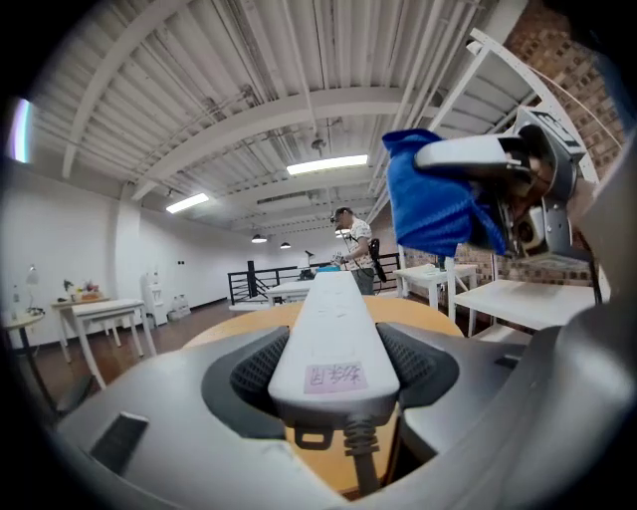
Question: Compare the depth of the pale pink label at x=336, y=377 and point x=260, y=300; which is closer to the camera?
Options: the pale pink label at x=336, y=377 | point x=260, y=300
Answer: the pale pink label at x=336, y=377

Question: which one is more distant point x=387, y=346 or point x=396, y=147
Options: point x=396, y=147 | point x=387, y=346
Answer: point x=396, y=147

Question: From the camera's point of view, is point x=238, y=203 or point x=285, y=227 farther away?
Options: point x=285, y=227 | point x=238, y=203
Answer: point x=285, y=227

Question: Compute the depth of point x=369, y=348 in camera coordinates.
Options: 0.82 metres | 0.08 metres | 0.38 metres | 0.17 metres
Answer: 0.08 metres

